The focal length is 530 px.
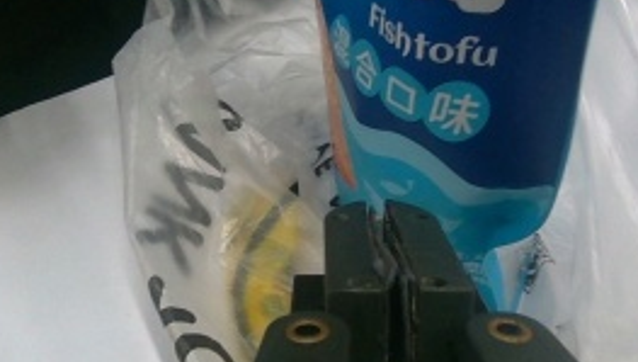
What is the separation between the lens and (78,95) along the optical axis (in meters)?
0.36

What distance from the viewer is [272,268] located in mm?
221

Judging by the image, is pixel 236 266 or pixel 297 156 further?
pixel 297 156

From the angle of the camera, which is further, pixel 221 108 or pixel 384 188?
pixel 221 108

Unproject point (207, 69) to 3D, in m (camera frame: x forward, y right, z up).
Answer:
(0.330, -0.068, 0.068)

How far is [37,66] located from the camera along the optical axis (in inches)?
40.79

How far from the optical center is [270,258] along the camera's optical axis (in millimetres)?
225

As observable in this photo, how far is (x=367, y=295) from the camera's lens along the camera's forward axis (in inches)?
3.00

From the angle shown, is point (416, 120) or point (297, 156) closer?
point (416, 120)

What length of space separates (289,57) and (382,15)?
0.21 meters

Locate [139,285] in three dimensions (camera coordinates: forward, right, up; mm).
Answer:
(234, -80, -47)

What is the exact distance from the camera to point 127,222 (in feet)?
0.85

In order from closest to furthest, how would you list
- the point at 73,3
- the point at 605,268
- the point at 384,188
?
the point at 384,188, the point at 605,268, the point at 73,3

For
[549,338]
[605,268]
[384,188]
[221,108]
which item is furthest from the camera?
[221,108]

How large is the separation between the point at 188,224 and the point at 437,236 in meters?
0.18

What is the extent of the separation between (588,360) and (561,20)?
0.13m

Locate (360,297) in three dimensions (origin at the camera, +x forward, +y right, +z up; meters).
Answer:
(0.076, 0.006, -0.017)

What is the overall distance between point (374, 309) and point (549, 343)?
2.4 centimetres

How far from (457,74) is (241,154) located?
0.17 meters

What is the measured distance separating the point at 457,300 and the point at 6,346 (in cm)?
22.1

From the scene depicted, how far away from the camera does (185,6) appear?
0.36 m

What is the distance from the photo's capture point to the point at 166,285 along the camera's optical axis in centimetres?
22.8

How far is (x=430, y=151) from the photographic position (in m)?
0.14
